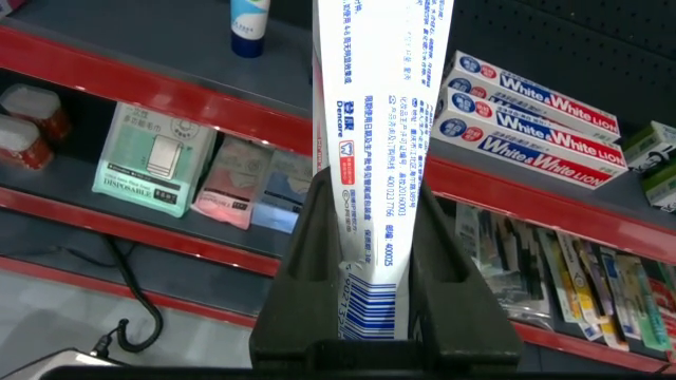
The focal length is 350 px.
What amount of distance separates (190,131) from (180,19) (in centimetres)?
32.3

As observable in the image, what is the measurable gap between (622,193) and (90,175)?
88.2 cm

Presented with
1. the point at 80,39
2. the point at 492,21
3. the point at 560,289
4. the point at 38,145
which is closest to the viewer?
the point at 80,39

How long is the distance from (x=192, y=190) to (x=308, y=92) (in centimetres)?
43.5

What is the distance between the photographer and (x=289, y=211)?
72.8 centimetres

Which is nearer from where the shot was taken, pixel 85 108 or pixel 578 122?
pixel 578 122

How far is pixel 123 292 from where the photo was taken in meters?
1.003

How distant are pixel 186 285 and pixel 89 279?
0.254 meters

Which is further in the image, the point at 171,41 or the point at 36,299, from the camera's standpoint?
the point at 36,299

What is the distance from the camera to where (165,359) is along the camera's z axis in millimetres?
992

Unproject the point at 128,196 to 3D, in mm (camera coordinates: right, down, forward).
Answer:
(-402, 11, 685)

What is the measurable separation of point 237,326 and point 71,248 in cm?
50.4

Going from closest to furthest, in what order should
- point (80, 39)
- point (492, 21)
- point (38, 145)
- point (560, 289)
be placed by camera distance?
point (80, 39)
point (492, 21)
point (38, 145)
point (560, 289)

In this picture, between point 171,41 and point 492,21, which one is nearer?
point 171,41

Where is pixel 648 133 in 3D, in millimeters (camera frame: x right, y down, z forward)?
(387, -72, 443)

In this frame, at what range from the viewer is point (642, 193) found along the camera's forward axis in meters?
0.440

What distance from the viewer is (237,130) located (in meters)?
0.367

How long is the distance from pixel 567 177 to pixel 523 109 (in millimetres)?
93

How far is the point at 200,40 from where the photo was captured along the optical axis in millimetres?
382

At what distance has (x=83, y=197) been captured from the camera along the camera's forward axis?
68.0cm

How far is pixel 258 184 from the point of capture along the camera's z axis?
744 millimetres

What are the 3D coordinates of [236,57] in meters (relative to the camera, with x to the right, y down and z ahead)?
(-0.108, -0.144, 0.381)

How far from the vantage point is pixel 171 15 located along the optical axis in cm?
39.4
